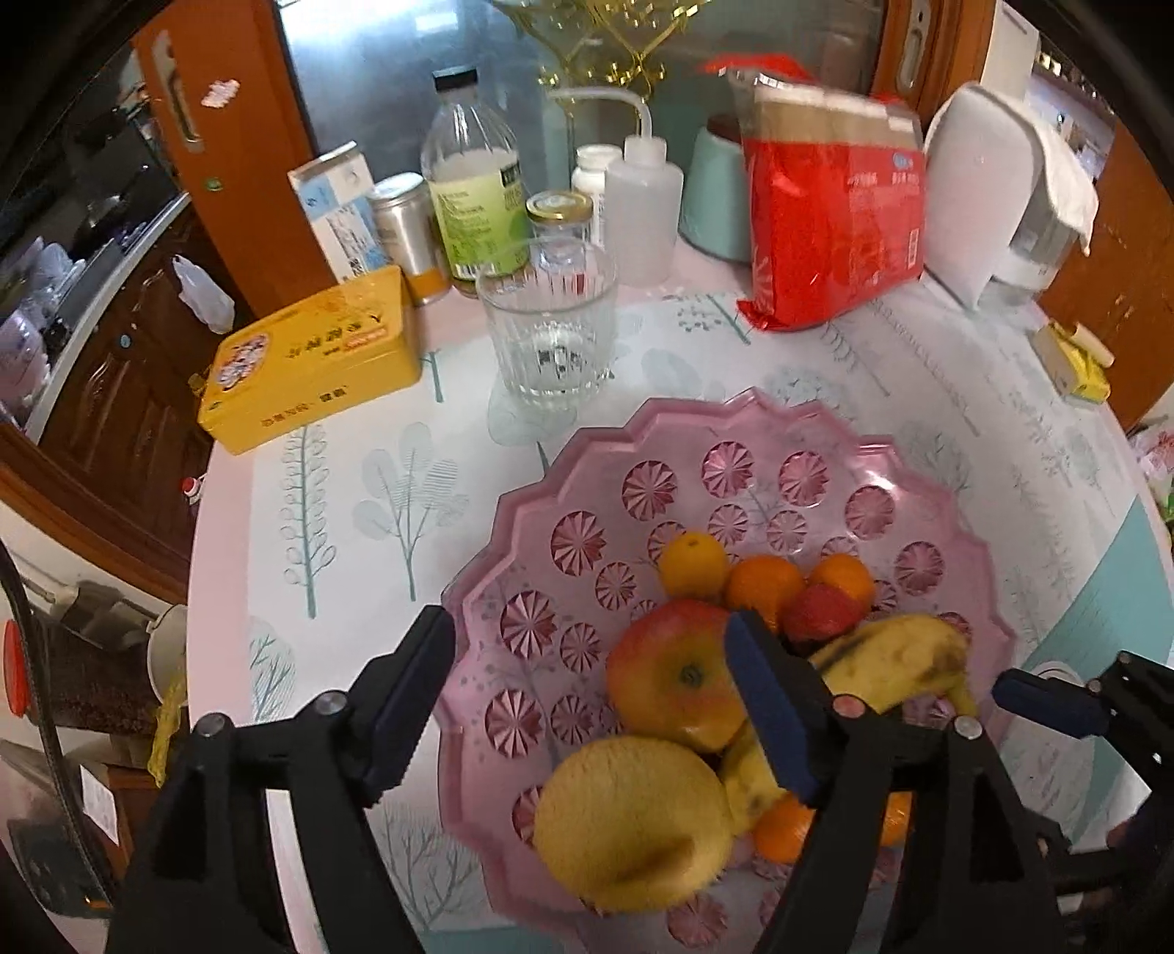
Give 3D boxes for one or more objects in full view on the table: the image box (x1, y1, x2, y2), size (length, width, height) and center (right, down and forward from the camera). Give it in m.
- clear drinking glass: [476, 236, 618, 409]; [0.141, 0.091, 0.080]; [-0.030, -0.123, 0.294] m

